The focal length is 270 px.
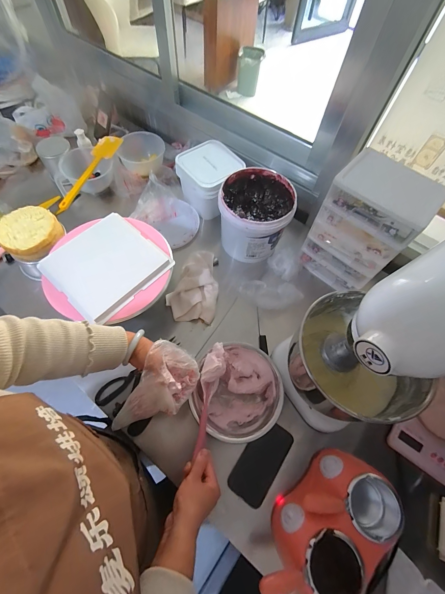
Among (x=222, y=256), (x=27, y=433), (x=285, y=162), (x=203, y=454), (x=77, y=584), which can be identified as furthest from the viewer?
(x=222, y=256)

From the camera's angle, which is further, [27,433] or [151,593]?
[151,593]

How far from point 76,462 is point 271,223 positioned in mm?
577

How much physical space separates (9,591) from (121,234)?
60.7 cm

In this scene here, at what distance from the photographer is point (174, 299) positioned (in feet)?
2.359

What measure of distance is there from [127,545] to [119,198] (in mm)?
892

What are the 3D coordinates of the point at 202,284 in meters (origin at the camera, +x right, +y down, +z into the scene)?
(-0.055, -0.033, 0.721)

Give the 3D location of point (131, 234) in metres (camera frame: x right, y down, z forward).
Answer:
(-0.227, -0.156, 0.666)

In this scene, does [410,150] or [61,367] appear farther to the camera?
[410,150]

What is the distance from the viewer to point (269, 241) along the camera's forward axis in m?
0.717

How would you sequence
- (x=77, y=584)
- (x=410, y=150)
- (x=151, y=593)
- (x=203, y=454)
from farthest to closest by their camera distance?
(x=410, y=150)
(x=203, y=454)
(x=151, y=593)
(x=77, y=584)

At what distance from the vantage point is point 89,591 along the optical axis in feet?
0.746

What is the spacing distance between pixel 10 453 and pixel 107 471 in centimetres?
11.0

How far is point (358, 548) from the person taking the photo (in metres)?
0.454

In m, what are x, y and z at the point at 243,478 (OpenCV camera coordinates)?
(0.045, 0.379, 0.557)

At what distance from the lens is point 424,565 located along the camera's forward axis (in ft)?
1.795

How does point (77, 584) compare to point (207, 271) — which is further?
point (207, 271)

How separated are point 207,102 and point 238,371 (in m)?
0.796

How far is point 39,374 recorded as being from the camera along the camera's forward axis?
0.418 m

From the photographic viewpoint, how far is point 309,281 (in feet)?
2.695

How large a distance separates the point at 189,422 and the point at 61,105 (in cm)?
116.9

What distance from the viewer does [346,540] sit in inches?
18.01

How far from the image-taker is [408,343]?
0.302m
